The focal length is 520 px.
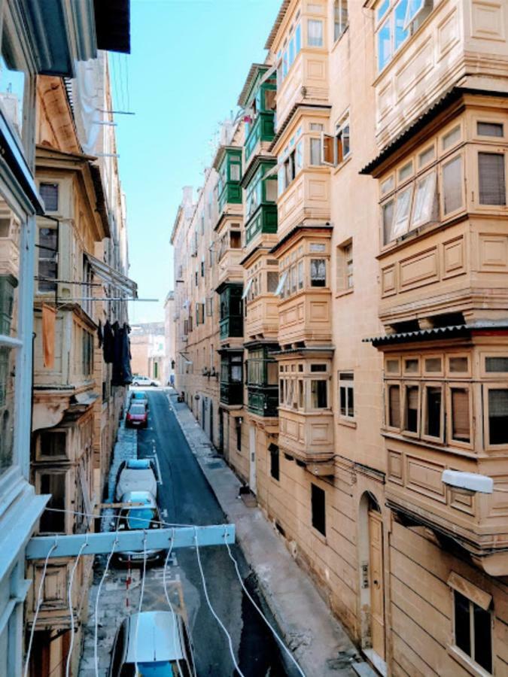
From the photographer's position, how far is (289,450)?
1490 cm

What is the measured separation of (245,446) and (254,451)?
1.13m

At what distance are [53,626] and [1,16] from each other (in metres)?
9.09

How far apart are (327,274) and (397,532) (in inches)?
268

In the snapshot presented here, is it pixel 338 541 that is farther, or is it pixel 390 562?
pixel 338 541

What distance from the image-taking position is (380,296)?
977cm

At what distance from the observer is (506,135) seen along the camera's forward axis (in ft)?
23.7

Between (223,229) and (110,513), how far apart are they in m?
15.1

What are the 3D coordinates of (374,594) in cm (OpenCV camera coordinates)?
(270, 574, 1166)

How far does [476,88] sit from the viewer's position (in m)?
7.15

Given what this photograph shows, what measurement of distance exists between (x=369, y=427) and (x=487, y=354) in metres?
4.98

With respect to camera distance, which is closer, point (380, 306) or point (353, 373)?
point (380, 306)

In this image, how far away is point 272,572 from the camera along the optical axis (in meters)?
15.4

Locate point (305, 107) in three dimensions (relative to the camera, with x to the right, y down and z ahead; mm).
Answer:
(1382, -6137, 13844)

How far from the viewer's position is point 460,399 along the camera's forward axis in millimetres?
7375

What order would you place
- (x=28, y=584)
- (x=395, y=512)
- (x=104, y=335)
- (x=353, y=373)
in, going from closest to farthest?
1. (x=28, y=584)
2. (x=395, y=512)
3. (x=353, y=373)
4. (x=104, y=335)

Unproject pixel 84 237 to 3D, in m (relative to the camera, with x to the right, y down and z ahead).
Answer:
(-3.96, -2.37, 12.18)

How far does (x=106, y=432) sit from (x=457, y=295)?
19.1 meters

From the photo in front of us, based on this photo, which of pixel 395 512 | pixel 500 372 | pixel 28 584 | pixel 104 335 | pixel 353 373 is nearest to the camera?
pixel 28 584

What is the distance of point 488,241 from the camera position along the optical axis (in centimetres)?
712

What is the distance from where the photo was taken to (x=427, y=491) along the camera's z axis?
7965mm

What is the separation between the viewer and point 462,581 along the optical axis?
26.5 feet
